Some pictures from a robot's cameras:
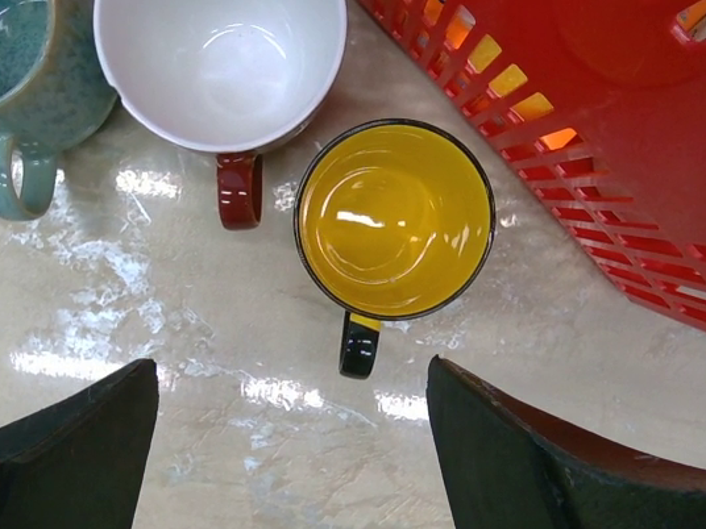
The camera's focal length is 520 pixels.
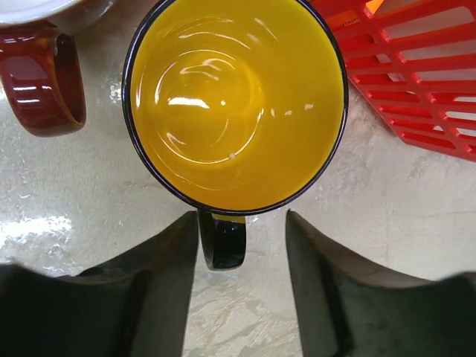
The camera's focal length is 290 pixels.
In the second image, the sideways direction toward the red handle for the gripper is left.
